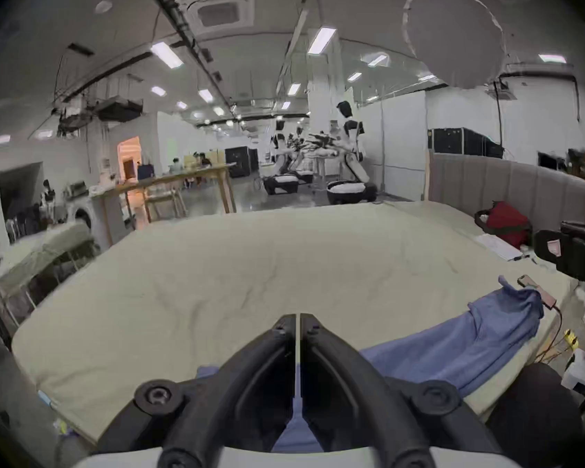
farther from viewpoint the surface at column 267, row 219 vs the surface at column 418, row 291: The surface at column 267, row 219
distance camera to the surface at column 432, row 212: 0.921 m
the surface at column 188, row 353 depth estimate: 0.275 m
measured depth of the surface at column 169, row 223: 1.048 m
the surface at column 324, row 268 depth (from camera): 0.520 m
